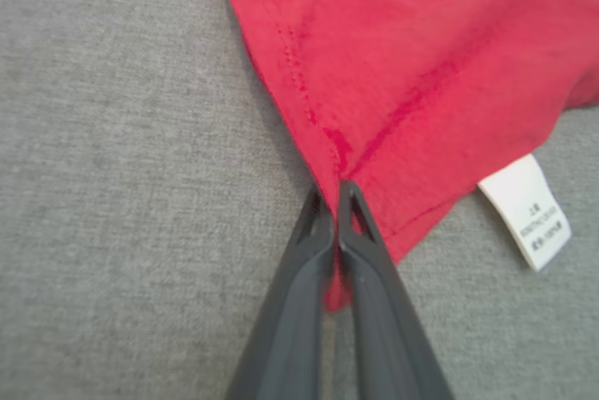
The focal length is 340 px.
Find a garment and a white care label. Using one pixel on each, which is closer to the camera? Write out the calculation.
Garment: pixel (428, 54), depth ≈ 13.3 cm
White care label: pixel (514, 187), depth ≈ 11.1 cm
Depths: 11.1 < 13.3
Closer: white care label
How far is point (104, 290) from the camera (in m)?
0.078
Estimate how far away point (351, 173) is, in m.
0.107
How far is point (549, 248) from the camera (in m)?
0.108
